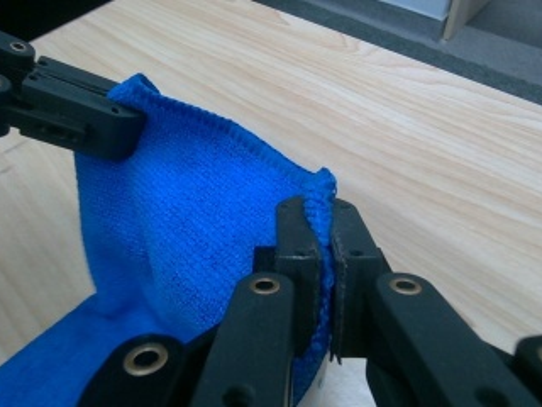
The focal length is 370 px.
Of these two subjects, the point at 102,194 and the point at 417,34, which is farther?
the point at 417,34

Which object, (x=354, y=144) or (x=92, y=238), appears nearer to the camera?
(x=92, y=238)

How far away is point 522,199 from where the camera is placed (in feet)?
0.74

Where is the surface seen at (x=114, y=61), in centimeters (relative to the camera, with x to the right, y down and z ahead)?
(-15.4, -13.9, 36.4)

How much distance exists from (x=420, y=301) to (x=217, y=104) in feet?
0.91

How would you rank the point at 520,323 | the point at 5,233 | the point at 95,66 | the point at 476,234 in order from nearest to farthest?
the point at 520,323
the point at 476,234
the point at 5,233
the point at 95,66

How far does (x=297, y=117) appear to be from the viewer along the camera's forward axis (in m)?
0.29

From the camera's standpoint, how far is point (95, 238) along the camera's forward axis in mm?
163

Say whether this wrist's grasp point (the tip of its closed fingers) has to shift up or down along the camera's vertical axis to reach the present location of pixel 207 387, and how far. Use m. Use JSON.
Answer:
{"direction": "down", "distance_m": 0.017}

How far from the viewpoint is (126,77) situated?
1.138 feet

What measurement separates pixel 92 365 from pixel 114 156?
99 mm

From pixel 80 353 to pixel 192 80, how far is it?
242 millimetres

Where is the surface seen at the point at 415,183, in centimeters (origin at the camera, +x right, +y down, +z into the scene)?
(9.6, -1.3, 24.1)

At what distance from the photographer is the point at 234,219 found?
117 millimetres

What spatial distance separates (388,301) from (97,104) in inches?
4.71

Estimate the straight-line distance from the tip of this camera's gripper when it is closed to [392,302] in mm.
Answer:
51

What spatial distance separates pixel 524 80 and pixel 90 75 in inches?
54.02

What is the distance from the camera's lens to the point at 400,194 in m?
0.24

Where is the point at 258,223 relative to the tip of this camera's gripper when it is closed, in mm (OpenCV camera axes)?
(-16, 0, 1)

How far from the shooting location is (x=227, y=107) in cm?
30.6

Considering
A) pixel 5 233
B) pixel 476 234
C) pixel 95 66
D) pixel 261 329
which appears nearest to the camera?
pixel 261 329

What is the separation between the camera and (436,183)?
239 millimetres

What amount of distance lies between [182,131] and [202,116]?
1.1 cm

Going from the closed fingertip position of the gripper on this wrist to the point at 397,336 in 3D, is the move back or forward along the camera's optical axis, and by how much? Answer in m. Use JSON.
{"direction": "back", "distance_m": 0.054}

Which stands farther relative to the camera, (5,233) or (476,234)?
(5,233)

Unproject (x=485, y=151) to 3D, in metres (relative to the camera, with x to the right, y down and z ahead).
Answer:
(0.149, -0.036, 0.251)

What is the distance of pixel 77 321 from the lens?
19.2 centimetres
